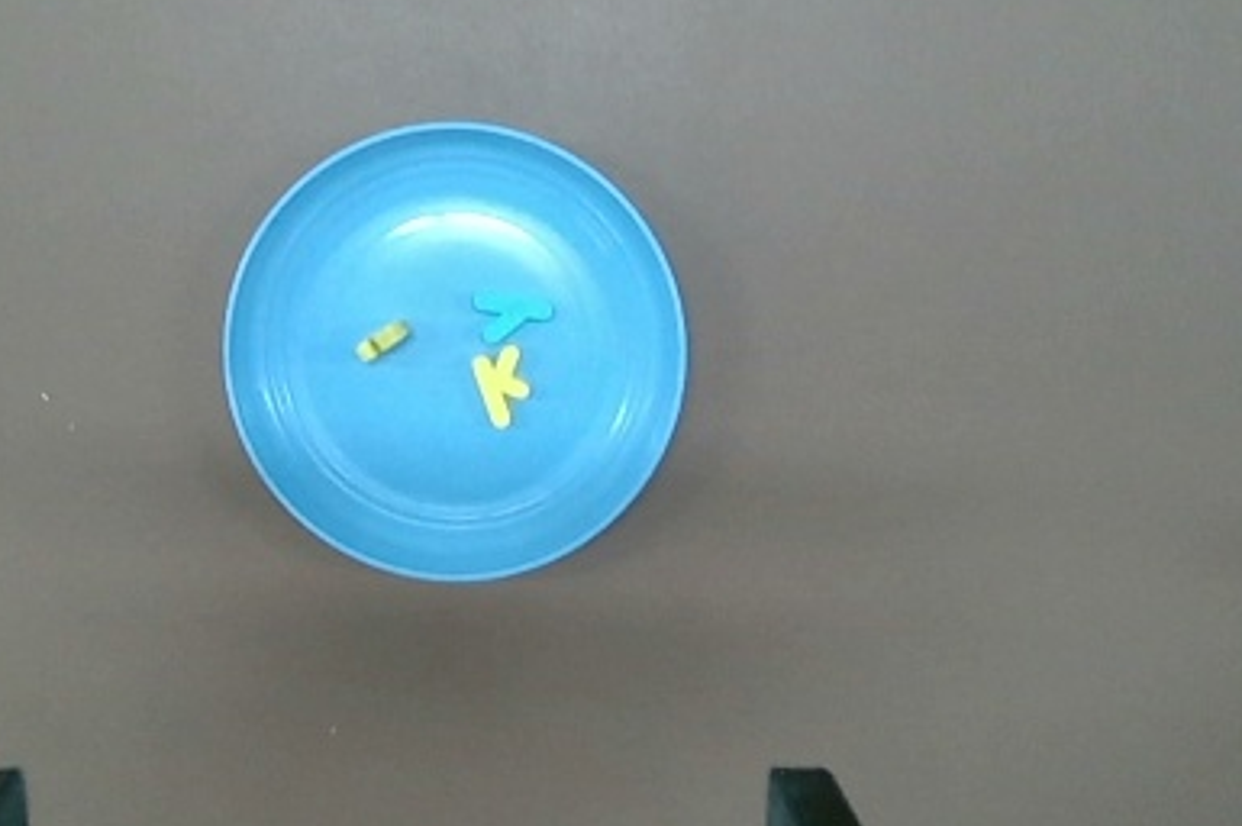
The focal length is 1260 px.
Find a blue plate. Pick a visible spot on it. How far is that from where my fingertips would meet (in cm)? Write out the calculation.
Where the fingertips would meet: at (402, 796), depth ≈ 16.4 cm
Blue plate: at (404, 472), depth ≈ 55.4 cm
Forward = object depth - fingertip depth = 55.4 - 16.4 = 39.0 cm
Right of the fingertips ≈ -2.3 cm
Down from the fingertips ≈ 0.3 cm
Straight-line distance = √(forward² + right² + down²) = √(39.0² + (-2.3)² + 0.3²) = 39.1 cm
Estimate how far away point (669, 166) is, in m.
0.546
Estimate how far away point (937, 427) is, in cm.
55.3
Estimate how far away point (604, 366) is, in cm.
54.7
